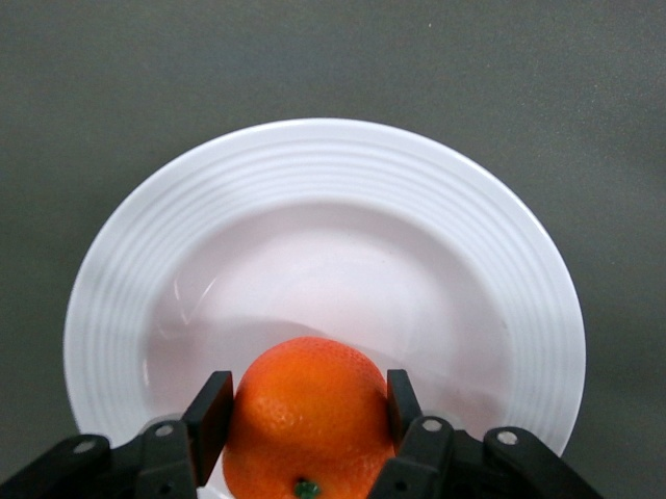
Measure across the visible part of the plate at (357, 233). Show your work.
Physical span ~ 20.1 cm
Edge pixels: (76, 279), (573, 288)
Span in the image = sqrt((573 - 76)**2 + (288 - 279)**2) = 497 px
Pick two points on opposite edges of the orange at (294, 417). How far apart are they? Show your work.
Physical span ~ 5.5 cm
Edge pixels: (231, 417), (387, 417)
Span in the image = 387 - 231 = 156 px
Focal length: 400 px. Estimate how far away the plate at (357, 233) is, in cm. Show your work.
Distance from the camera = focal length * physical span / span in the image = 400 * 20.1 / 497 = 16.2 cm
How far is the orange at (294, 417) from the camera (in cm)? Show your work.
Distance from the camera = focal length * physical span / span in the image = 400 * 5.5 / 156 = 14.1 cm
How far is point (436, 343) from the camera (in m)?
0.188
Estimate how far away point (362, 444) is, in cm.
13.3
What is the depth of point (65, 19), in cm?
16.9
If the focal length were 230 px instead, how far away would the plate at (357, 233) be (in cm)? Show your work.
Distance from the camera = focal length * physical span / span in the image = 230 * 20.1 / 497 = 9.3 cm
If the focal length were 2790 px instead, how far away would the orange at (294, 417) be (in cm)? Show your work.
Distance from the camera = focal length * physical span / span in the image = 2790 * 5.5 / 156 = 98.4 cm
